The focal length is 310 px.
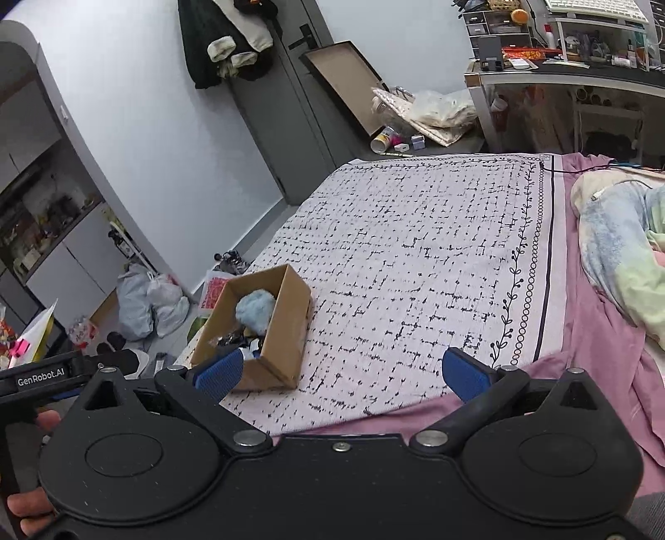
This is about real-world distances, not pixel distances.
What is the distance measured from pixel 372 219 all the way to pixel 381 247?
12.5 cm

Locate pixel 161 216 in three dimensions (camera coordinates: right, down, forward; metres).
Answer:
(-0.902, -0.290, 1.355)

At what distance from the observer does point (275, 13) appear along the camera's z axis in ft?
3.459

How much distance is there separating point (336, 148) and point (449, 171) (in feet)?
3.220

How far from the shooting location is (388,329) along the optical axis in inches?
17.89

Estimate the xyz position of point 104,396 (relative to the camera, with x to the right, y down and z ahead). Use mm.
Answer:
(-69, 36, 66)

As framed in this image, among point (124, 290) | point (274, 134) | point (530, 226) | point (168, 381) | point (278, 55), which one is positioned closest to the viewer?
point (168, 381)

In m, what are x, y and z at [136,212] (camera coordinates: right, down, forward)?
(-0.985, -0.295, 1.245)

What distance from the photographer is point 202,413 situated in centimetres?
6.3

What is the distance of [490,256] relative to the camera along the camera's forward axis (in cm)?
45.7

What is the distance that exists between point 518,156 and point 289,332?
671 millimetres

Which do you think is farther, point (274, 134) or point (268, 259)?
point (274, 134)

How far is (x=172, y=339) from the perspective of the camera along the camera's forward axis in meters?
1.430

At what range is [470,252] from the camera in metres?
0.484

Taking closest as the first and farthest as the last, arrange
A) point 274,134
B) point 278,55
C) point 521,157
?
point 521,157
point 278,55
point 274,134

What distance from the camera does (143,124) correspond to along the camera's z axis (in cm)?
117.4

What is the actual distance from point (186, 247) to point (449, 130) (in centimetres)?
135.2

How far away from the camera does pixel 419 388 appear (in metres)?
0.366

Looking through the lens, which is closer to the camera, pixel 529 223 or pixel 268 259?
pixel 529 223

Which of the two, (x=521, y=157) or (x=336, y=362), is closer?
(x=336, y=362)

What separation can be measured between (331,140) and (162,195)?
0.921 meters

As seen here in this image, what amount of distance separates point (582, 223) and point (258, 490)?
1.825 ft

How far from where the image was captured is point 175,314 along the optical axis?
4.792ft
